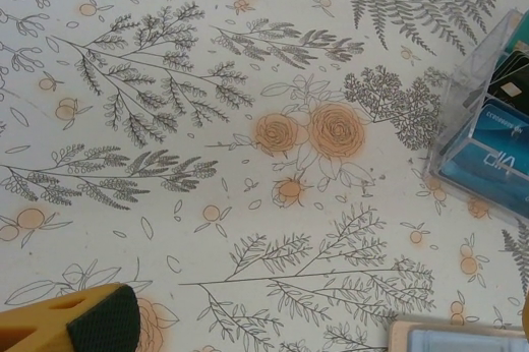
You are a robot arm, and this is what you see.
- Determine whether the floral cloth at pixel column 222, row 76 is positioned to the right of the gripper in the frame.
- nope
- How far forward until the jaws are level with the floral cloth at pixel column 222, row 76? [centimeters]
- 18.6 centimeters
